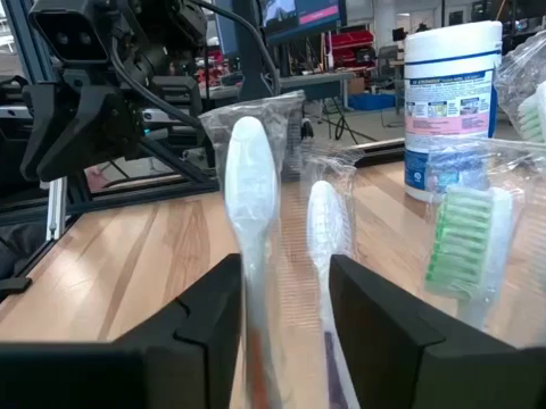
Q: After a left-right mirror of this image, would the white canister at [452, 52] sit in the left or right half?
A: Left.
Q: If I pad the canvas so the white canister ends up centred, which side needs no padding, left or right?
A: Left.
